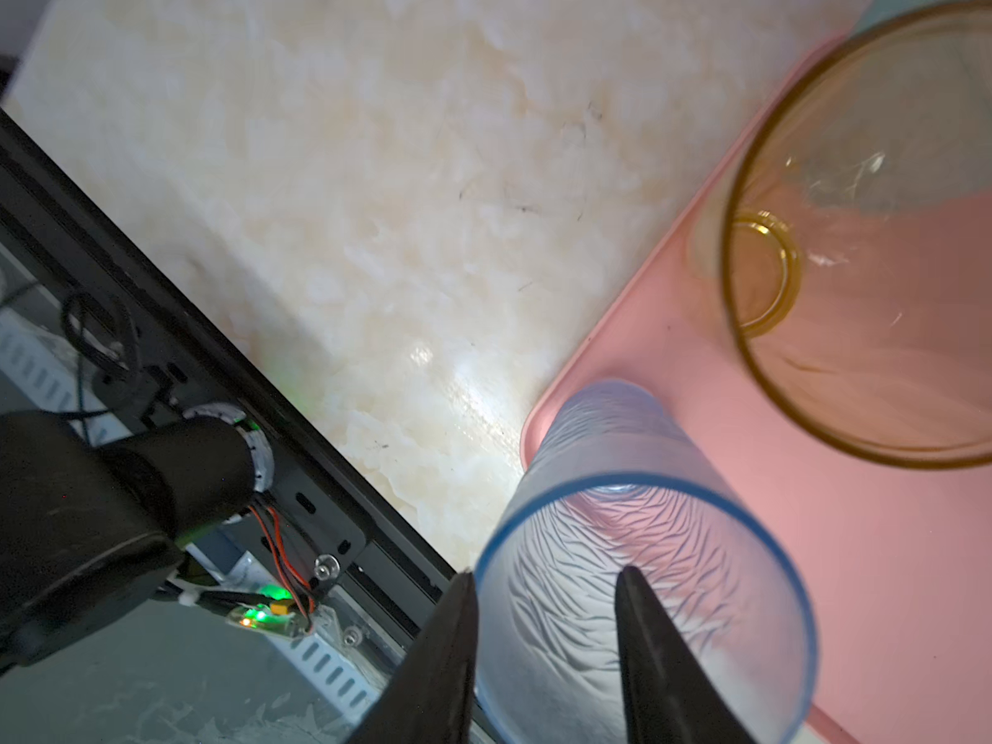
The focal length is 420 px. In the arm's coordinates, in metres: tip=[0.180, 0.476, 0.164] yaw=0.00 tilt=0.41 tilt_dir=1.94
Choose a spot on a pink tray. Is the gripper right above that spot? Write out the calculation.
Pink tray: at (981, 580)
Going straight down, the gripper lands at: (581, 423)
Error right in the image ≈ 0.211 m
Error up in the image ≈ -0.074 m
Image right, in the arm's axes = (cos(yaw), sin(yaw)) = (cos(0.00), sin(0.00)) = (1.000, 0.000)
Image up, in the arm's axes = (-sin(yaw), cos(yaw)) = (0.000, 1.000)
Move = error right × image right + error up × image up = 0.211 × (1.000, 0.000) + (-0.074) × (0.000, 1.000) = (0.211, -0.074) m
New position = tip + move = (0.180, 0.476) + (0.211, -0.074) = (0.391, 0.402) m
Distance to move = √(0.211² + (-0.074)²) = 0.224 m
Lined up (within 0.02 m)? 0.224 ≥ 0.02, so no
